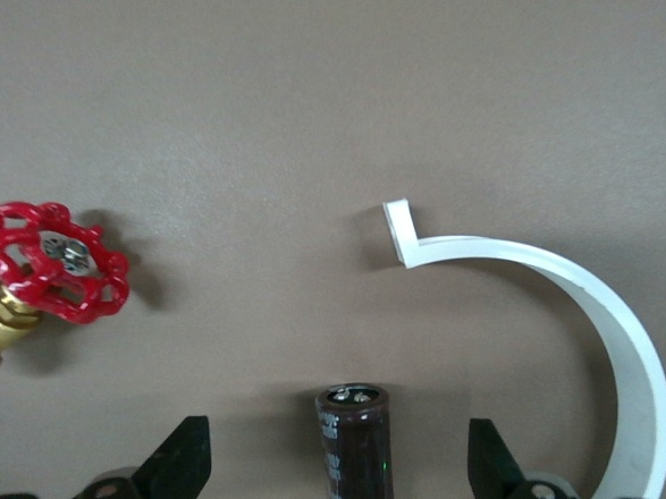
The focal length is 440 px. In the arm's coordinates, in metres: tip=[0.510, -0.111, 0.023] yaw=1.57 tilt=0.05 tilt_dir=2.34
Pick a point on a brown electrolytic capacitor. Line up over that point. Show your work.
Brown electrolytic capacitor: pixel (354, 465)
Going straight down, the gripper lands at: (339, 439)
Offset right in the picture: about 0.006 m
Offset up in the picture: about -0.010 m
Picture right, in the arm's axes = (cos(yaw), sin(yaw)) = (cos(1.57), sin(1.57)) = (0.001, 1.000)
Picture up, in the arm's axes = (-sin(yaw), cos(yaw)) = (-1.000, 0.001)
Move = offset right * picture right + offset up * picture up = 0.006 * (0.001, 1.000) + (-0.010) * (-1.000, 0.001) = (0.010, 0.006) m
Target = tip + move = (0.510, -0.111) + (0.010, 0.006) = (0.520, -0.105) m
Distance to move = sqrt(0.010^2 + 0.006^2) = 0.012 m
Lined up before the move (within 0.02 m)? 0.012 < 0.02, so yes
